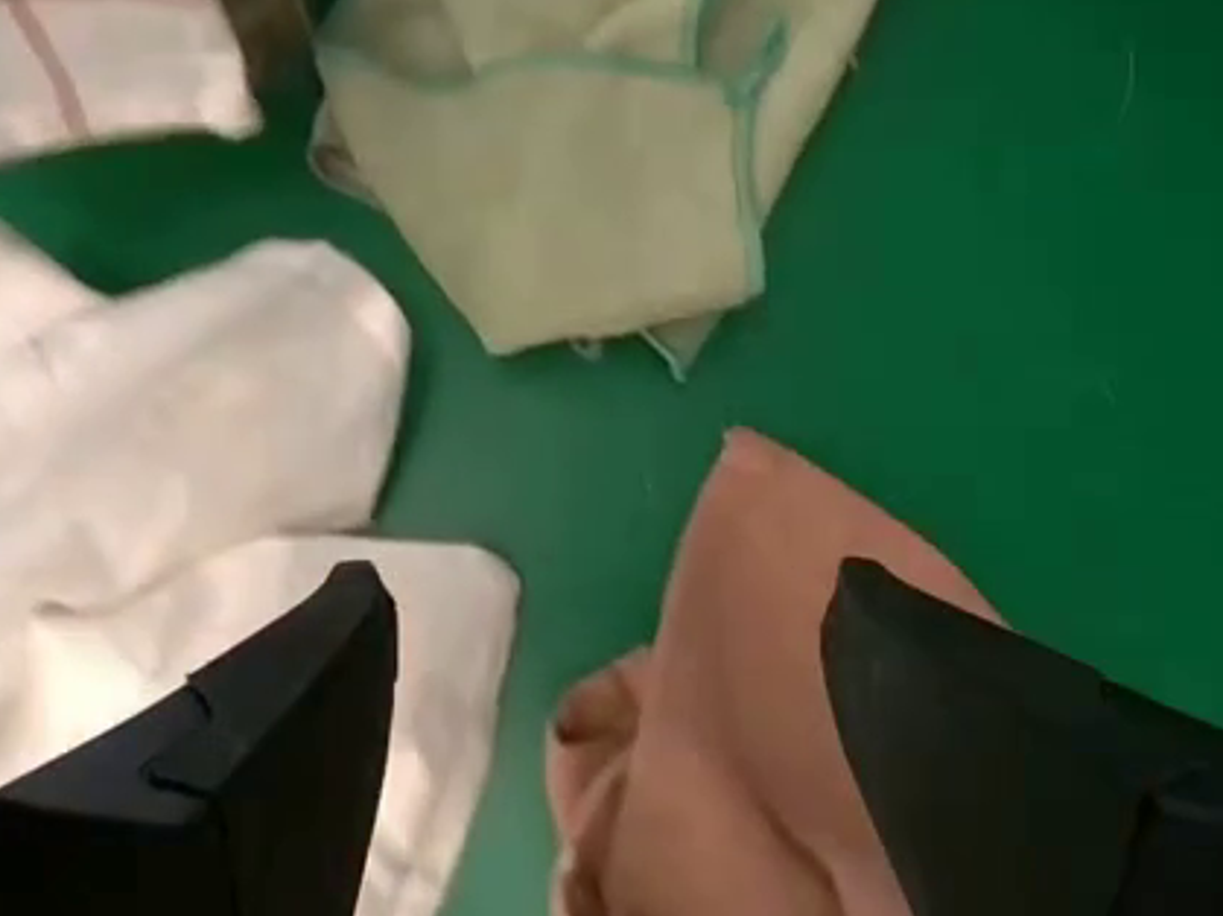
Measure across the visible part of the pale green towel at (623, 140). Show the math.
Actual size: about 16.9 cm
Opposite edges: (319, 140), (801, 140)
Size in pixels = 801 - 319 = 482 px
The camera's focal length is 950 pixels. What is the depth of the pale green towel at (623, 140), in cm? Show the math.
Distance from the camera = focal length * actual size / size in pixels = 950 * 16.9 / 482 = 33.3 cm
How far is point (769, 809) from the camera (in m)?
0.286
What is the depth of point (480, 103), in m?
0.316
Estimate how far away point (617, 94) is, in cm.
30.5
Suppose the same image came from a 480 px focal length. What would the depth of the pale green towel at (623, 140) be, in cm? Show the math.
Distance from the camera = focal length * actual size / size in pixels = 480 * 16.9 / 482 = 16.8 cm
